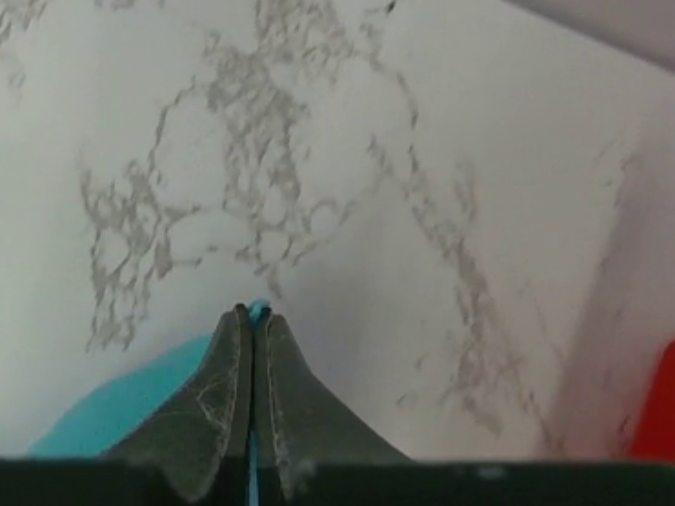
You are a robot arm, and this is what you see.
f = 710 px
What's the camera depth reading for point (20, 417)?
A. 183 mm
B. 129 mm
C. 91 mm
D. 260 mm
A
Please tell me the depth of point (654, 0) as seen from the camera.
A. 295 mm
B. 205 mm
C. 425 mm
B
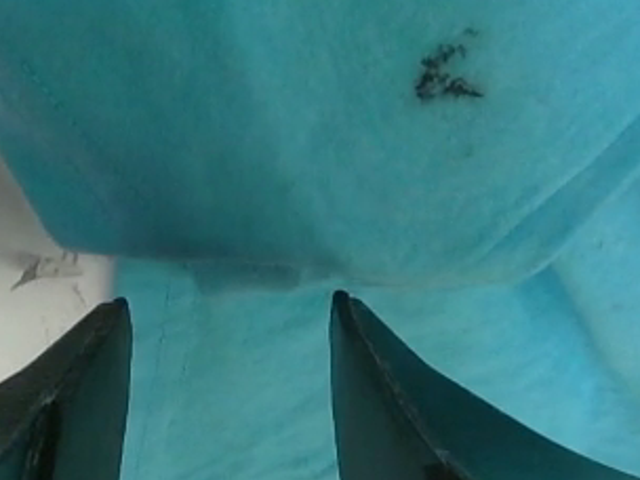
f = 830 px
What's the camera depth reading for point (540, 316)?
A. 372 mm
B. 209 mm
B
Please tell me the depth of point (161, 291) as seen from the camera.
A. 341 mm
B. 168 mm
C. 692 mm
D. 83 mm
B
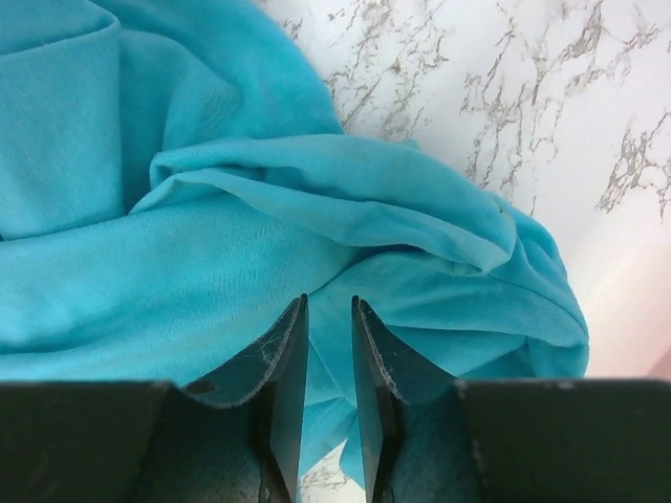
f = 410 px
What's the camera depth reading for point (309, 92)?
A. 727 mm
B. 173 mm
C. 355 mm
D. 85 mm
B
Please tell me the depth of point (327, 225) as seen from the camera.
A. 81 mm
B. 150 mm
B
